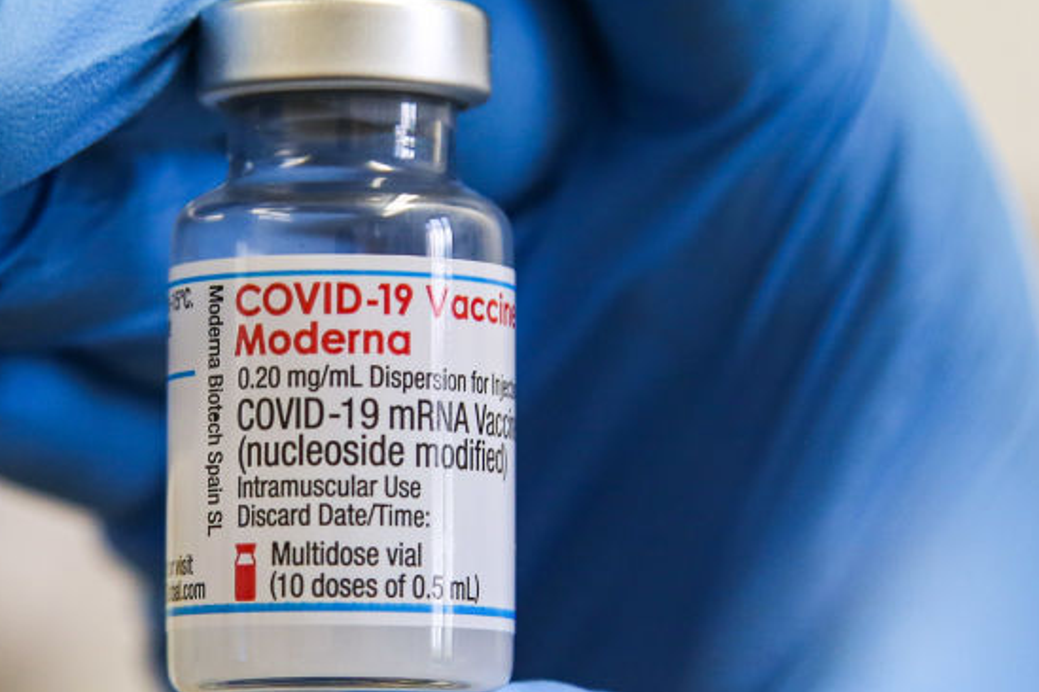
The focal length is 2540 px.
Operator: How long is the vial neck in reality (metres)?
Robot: It measures roughly 0.016 meters.
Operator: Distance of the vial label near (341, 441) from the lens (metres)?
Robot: It's about 0.170 meters away.
